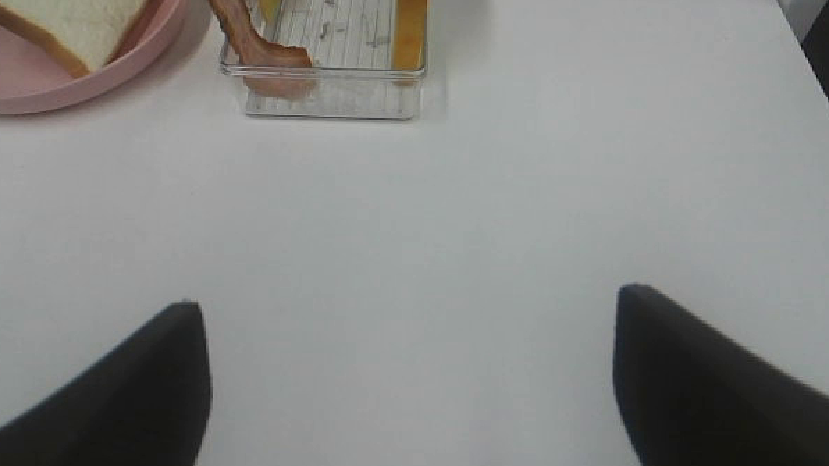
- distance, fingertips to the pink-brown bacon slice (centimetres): 35.9
